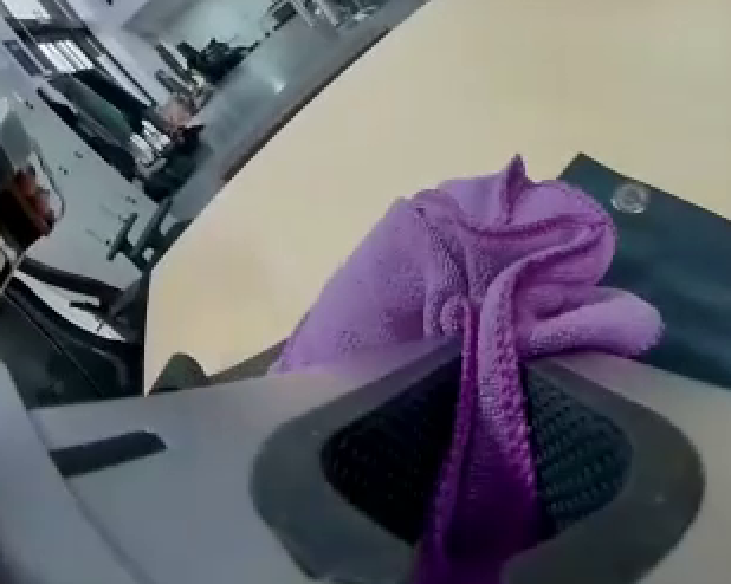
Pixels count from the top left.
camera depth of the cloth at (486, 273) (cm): 10.8
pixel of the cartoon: Not in this picture.
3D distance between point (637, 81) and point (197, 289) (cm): 48.9
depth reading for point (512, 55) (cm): 26.5
